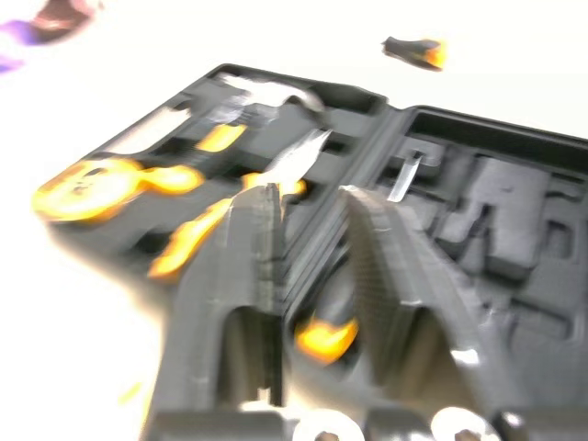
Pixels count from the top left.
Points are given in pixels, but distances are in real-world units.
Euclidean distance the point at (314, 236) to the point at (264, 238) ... 13.1 centimeters
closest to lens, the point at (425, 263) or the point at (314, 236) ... The point at (425, 263)
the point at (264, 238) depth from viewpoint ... 6.7 centimeters
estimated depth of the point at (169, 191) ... 23.6 centimeters
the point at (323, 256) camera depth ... 18.8 centimeters
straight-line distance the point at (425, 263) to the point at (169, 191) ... 20.2 centimeters
